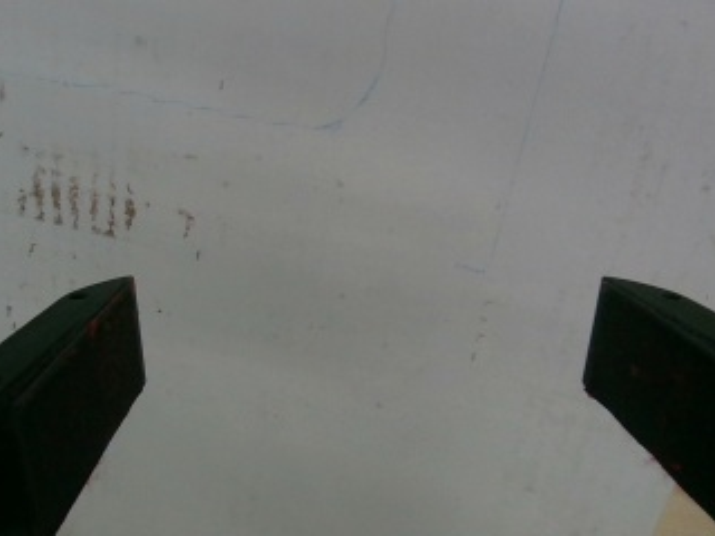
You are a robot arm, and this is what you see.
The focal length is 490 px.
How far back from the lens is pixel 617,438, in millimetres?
262
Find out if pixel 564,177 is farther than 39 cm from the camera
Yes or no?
no
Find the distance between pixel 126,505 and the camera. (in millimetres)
306
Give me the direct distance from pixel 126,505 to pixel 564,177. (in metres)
0.325
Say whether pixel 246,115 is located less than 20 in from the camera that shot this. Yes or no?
yes
